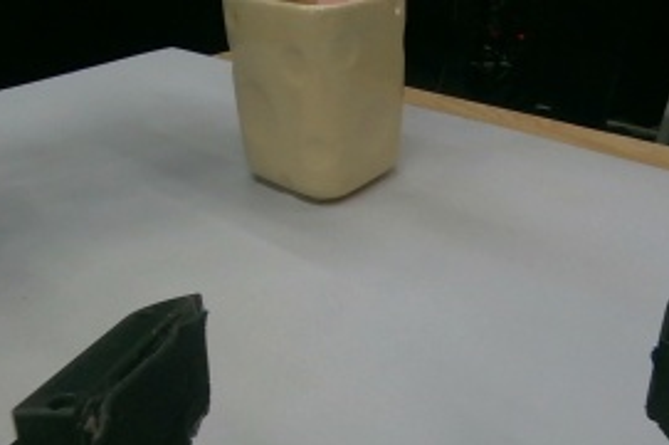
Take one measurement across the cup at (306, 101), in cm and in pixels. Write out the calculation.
Real size ≈ 10.0 cm
Endpoints: (238, 101), (403, 101)
Apparent size = 403 − 238 = 165 px
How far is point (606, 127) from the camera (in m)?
1.604
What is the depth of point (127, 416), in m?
0.066
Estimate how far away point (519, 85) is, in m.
1.946
